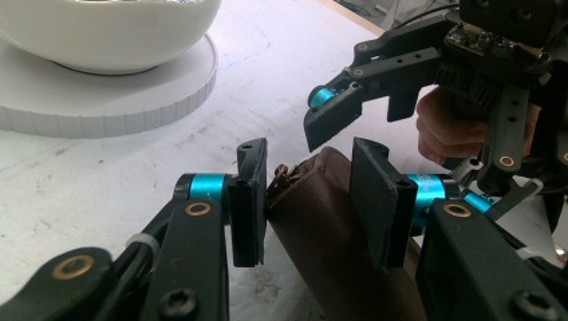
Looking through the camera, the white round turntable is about 5.8 inches away.
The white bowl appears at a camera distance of 5.2 inches.
